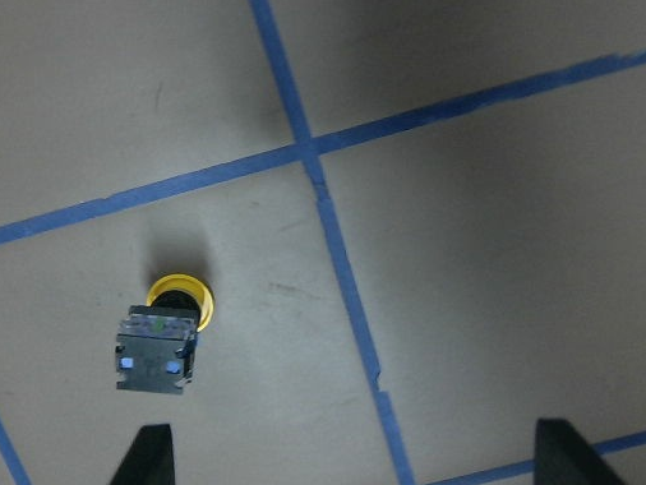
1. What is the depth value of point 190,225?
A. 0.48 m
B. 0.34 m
B.
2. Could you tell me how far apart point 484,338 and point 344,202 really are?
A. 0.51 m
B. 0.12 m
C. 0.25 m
B.
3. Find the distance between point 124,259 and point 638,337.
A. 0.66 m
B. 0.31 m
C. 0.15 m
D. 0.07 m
B.
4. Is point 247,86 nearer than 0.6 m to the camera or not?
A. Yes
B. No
A.
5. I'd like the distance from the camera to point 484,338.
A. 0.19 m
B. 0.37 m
B.
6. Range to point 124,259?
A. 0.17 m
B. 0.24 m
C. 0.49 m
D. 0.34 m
D.
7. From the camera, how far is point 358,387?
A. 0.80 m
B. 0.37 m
B.
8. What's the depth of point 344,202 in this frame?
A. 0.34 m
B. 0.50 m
A.
